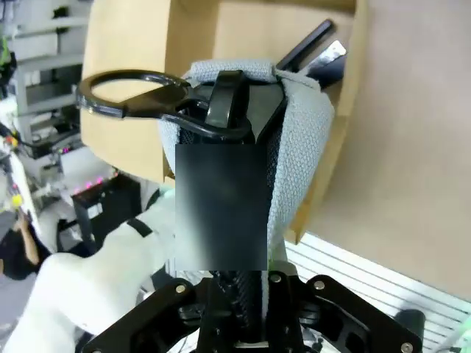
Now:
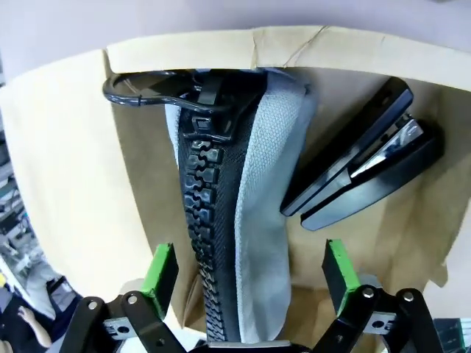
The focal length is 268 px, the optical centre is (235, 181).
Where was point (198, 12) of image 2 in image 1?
out of view
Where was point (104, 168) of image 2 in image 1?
[155, 39]
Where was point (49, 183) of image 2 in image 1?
[115, 56]
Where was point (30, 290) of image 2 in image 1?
[42, 220]
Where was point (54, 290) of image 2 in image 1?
[64, 229]
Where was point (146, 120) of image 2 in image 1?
[184, 23]
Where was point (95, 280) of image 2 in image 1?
[117, 133]
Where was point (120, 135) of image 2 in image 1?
[169, 22]
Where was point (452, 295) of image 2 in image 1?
[395, 234]
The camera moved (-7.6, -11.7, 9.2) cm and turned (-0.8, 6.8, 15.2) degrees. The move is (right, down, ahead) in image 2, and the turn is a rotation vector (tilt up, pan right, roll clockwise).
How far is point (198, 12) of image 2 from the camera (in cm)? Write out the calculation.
In image 1: out of view, so can't triangulate
Depth ≈ 16.0 cm
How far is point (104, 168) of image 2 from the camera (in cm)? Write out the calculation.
In image 1: (155, 39)
Lens distortion: too large to triangulate
Depth ≈ 14.4 cm
